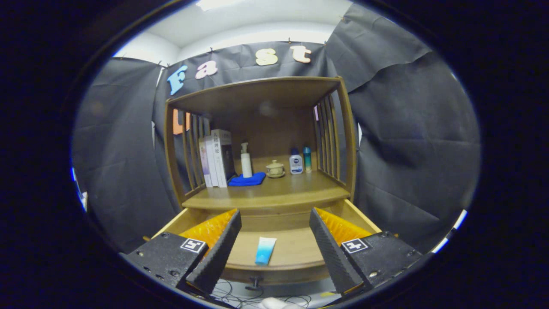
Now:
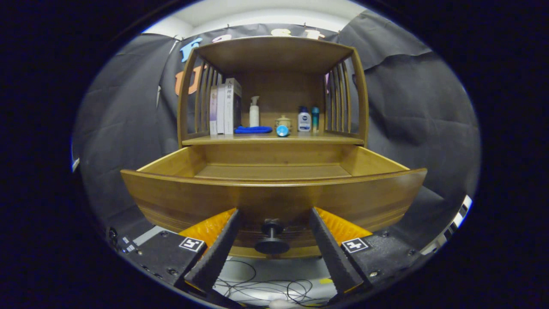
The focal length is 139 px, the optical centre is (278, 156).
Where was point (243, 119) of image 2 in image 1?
[236, 167]
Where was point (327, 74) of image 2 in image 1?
[315, 107]
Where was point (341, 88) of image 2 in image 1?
[329, 124]
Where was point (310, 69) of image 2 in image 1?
[297, 105]
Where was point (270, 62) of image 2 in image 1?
[253, 105]
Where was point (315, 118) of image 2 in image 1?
[306, 158]
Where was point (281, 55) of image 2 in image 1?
[261, 98]
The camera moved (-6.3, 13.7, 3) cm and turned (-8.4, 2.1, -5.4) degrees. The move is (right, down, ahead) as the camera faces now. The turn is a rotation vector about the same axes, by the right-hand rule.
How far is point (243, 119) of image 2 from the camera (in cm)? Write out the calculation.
Same point in image 1: (236, 167)
Lens distortion: too large to triangulate
Depth by eye ≈ 64.3 cm
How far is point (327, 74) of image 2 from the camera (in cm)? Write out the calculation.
Same point in image 1: (315, 107)
Lens distortion: too large to triangulate
Depth by eye ≈ 57.2 cm
